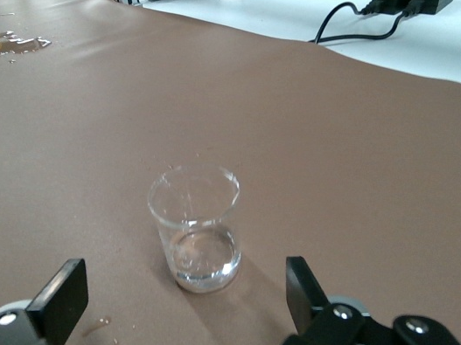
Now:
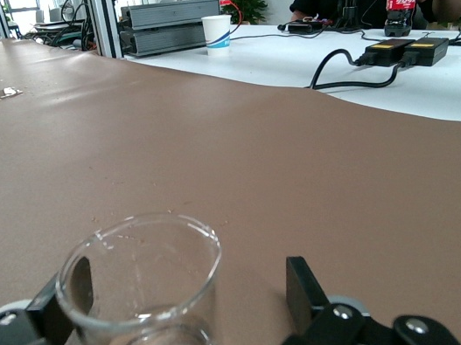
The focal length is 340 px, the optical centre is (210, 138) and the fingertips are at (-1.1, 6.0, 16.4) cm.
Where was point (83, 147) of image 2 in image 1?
[120, 100]
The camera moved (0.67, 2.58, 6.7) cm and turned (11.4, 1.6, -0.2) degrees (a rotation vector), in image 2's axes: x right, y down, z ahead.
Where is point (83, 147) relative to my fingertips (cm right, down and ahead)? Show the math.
Same point in image 1: (120, 100)
Lens distortion: small
With the camera's turn undone = (120, 100) rotated by (-11.4, -1.6, 0.2) degrees = (110, 168)
Parallax in x = 110 - 83 = 27 px
Pixels from centre = 110 - 210 = -100 px
Depth = (focal length * move right - pixels from centre * move ahead) / parallax = (340 * 0.67 - (-100) * 6.7) / 27 = (227.8 - (-670)) / 27 = 897.8 / 27 = 33.3 cm
Right of the camera = (x - centre x) * depth / focal length = (83 - 210) * 33.3 / 340 = -12.4 cm
Down from the camera = (y - centre y) * depth / focal length = (147 - 138) * 33.3 / 340 = 0.9 cm
Offset = (right, down, depth) - fingertips = (-12.4, 0.9, 33.3) - (-1.1, 6.0, 16.4) = (-11.3, -5.1, 16.9) cm
Between the fingers? no
